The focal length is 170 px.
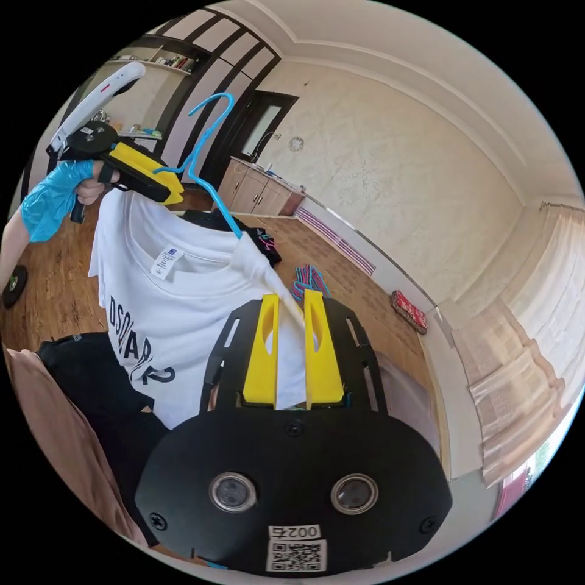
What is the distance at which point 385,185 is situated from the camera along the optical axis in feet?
6.232

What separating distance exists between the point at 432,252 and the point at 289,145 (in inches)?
108.44

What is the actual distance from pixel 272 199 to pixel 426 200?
2165mm

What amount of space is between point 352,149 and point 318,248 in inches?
65.49

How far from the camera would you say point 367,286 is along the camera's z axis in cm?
198.6

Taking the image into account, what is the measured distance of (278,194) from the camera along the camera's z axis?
2091 mm

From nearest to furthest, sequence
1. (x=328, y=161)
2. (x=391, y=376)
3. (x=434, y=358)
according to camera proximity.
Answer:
(x=391, y=376), (x=434, y=358), (x=328, y=161)

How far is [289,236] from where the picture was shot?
66.91 inches

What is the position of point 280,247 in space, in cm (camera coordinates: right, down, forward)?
(-11.9, -38.6, 134.2)

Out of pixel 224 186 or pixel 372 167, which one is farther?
pixel 224 186

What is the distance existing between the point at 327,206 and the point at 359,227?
0.563 meters

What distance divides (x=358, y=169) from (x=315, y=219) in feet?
3.263

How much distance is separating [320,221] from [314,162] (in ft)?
3.131

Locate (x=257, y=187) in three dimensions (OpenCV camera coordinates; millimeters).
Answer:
(-539, -1560, 2159)

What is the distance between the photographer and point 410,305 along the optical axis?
2108 mm

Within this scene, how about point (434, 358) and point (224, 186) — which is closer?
point (434, 358)

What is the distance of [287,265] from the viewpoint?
117.2cm

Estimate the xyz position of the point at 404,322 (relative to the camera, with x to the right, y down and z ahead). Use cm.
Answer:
(139.3, 32.9, 190.0)

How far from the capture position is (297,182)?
235.3 cm

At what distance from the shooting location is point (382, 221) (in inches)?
82.54

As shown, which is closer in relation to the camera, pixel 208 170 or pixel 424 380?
pixel 424 380

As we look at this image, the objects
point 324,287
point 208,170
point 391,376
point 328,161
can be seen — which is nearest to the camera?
point 391,376

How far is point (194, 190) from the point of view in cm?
304.5
